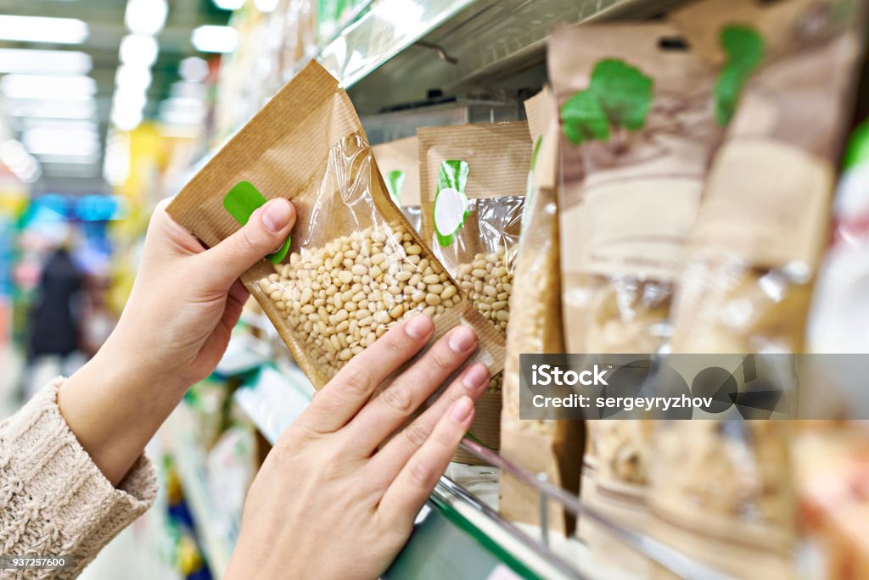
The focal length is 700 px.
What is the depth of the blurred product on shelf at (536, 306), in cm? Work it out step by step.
Edge pixels: (550, 90), (536, 526)
Actual size ≈ 36.0 cm
Apparent size = √((550 - 536)² + (526 - 90)²) = 436 px
Depth = focal length · actual size / apparent size = 700 · 36.0 / 436 = 57.8 cm
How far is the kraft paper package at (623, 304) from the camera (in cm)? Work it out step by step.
Edge pixels: (616, 26), (643, 528)
Actual size ≈ 35.3 cm
Apparent size = √((643 - 616)² + (528 - 26)²) = 503 px
Depth = focal length · actual size / apparent size = 700 · 35.3 / 503 = 49.1 cm
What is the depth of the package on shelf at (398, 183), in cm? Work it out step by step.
Edge pixels: (396, 140), (419, 232)
Actual size ≈ 14.1 cm
Apparent size = √((419 - 396)² + (232 - 140)²) = 95 px
Depth = focal length · actual size / apparent size = 700 · 14.1 / 95 = 103.9 cm
